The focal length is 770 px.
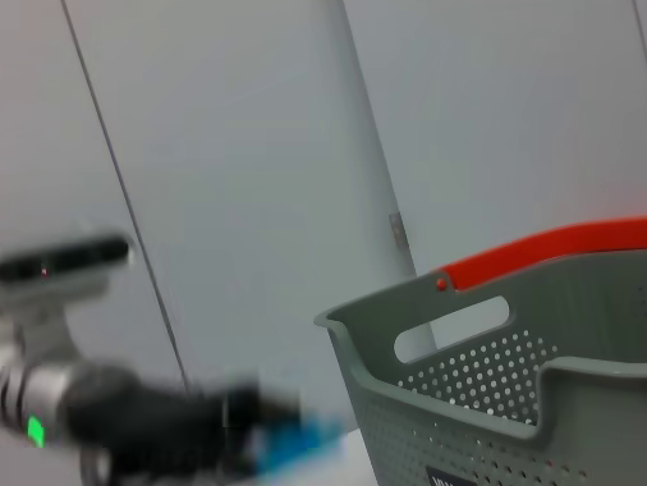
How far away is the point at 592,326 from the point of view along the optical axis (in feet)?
2.132

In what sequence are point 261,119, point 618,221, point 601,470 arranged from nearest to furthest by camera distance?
point 601,470
point 618,221
point 261,119

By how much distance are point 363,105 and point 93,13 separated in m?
0.318

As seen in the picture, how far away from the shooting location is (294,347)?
90.4 centimetres

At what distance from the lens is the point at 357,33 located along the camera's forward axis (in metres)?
0.901

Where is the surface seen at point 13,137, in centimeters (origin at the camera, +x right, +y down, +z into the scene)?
(-31.5, -10.7, 79.3)

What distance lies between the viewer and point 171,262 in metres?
0.853

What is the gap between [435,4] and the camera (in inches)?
30.46

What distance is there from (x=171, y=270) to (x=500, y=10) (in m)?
0.429

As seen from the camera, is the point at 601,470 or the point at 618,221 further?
the point at 618,221

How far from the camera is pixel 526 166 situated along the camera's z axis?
72.4 centimetres

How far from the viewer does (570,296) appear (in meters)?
0.652

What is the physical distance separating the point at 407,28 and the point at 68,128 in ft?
1.209

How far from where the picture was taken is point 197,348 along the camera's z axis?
863 mm

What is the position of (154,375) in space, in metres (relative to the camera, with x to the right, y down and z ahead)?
(-0.186, 0.145, 0.845)

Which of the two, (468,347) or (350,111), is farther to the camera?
(350,111)

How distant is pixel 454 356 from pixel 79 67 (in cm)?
49.0
